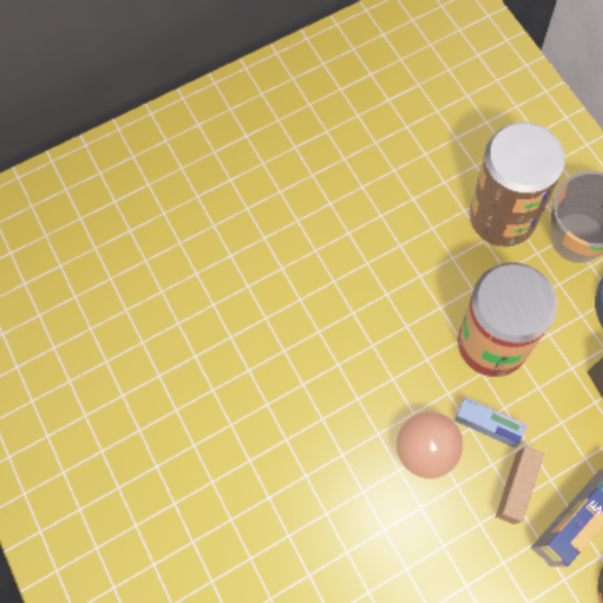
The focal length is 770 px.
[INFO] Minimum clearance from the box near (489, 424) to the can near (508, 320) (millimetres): 30
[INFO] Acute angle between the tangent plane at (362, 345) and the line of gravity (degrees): 90
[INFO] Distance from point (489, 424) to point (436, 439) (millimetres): 59
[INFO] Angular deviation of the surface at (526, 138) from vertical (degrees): 90
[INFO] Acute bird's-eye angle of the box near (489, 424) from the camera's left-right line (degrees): 26
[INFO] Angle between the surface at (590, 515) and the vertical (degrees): 89
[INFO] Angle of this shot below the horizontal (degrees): 70
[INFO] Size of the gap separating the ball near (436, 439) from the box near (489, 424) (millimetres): 7
